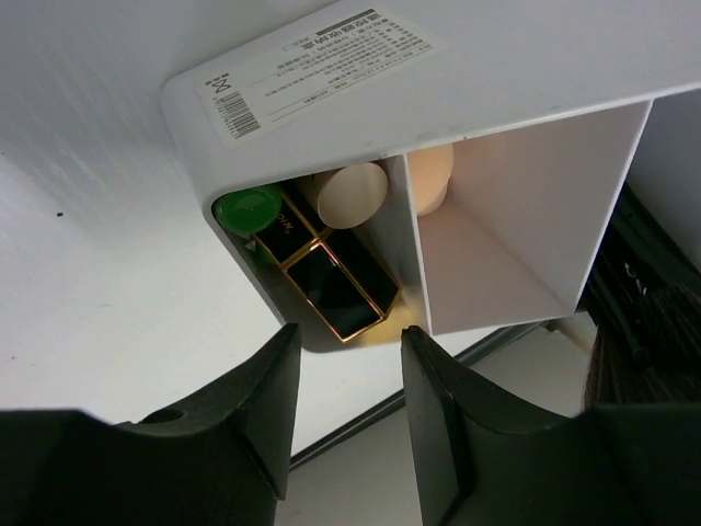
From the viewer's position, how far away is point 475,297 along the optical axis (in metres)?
0.176

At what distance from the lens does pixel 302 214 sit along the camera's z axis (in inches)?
5.77

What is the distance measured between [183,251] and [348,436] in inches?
18.46

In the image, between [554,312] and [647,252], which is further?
[554,312]

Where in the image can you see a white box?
(526, 88)

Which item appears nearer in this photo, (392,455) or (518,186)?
(518,186)

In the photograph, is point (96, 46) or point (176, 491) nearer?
point (176, 491)

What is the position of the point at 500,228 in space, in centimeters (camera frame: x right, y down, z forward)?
(5.9, -1.7, 17.9)

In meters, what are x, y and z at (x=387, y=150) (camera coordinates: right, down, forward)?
(0.007, -0.027, 0.098)

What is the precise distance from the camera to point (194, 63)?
0.484 feet

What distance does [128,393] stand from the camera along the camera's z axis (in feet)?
0.795

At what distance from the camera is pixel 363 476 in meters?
0.559

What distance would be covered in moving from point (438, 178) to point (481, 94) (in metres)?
0.043

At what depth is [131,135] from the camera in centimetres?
15.3

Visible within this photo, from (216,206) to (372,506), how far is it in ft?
1.742

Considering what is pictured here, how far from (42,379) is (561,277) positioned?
0.780 feet

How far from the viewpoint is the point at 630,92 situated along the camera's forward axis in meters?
0.092

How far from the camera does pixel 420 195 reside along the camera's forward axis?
0.143 meters
